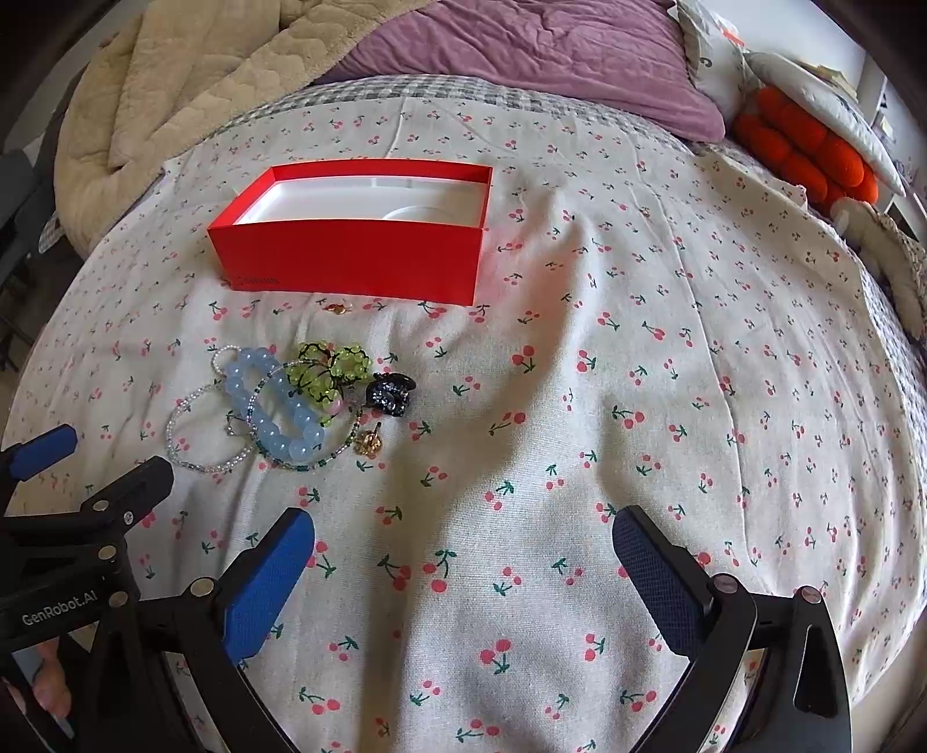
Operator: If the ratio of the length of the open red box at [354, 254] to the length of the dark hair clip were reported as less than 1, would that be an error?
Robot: yes
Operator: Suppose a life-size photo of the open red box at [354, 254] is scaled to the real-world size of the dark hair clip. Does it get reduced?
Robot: yes
